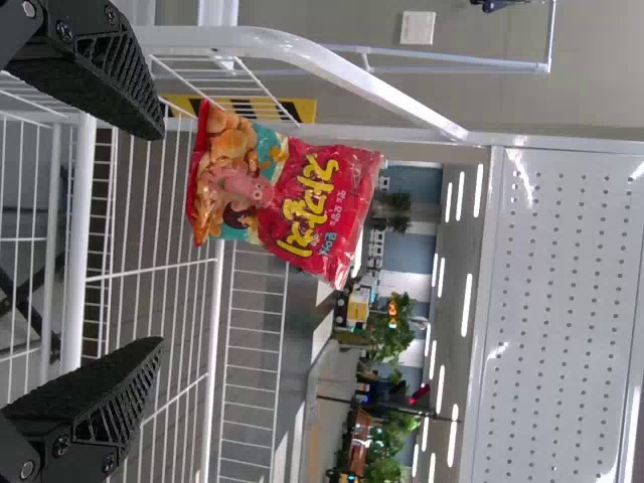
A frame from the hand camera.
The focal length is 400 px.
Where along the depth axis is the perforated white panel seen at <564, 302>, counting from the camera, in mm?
468 millimeters.

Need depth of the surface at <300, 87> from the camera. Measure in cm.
156.3 centimeters.

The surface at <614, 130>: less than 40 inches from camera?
No.

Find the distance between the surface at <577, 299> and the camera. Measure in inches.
18.3 inches.

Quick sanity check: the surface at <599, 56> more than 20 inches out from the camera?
Yes.

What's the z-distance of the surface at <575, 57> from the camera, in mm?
1358 millimeters.

